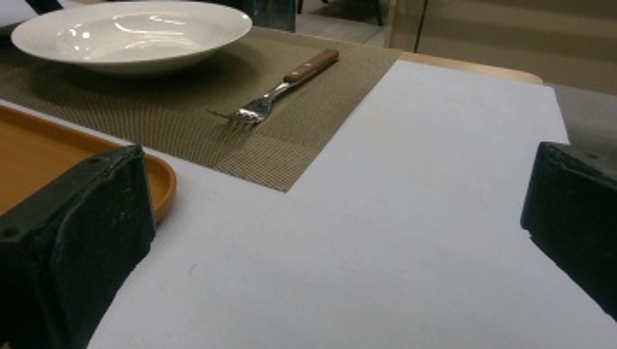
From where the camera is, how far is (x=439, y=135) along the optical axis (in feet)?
0.918

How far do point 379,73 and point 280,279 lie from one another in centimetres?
27.1

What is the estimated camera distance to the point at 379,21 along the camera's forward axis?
3.193 m

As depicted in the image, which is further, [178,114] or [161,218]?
[178,114]

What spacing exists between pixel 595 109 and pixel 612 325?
2.335 m

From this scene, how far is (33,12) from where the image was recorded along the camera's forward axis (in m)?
0.509

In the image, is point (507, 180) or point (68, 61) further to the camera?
point (68, 61)

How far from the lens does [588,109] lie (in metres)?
1.970

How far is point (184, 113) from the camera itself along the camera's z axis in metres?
0.294

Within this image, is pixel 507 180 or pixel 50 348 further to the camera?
pixel 507 180

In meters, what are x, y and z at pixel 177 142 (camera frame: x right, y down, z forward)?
(-0.091, -0.022, 0.259)

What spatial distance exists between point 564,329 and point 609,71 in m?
1.528

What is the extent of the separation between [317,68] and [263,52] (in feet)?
0.281

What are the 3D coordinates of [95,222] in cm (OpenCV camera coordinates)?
(-3.6, 0.8, 6.5)

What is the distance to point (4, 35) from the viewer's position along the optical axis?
429 millimetres

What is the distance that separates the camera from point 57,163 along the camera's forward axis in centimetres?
22.7

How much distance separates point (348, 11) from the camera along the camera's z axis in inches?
139.53

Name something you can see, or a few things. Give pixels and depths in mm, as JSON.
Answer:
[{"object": "plate", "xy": [130, 35], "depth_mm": 412}, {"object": "fork", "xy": [279, 88], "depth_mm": 325}]
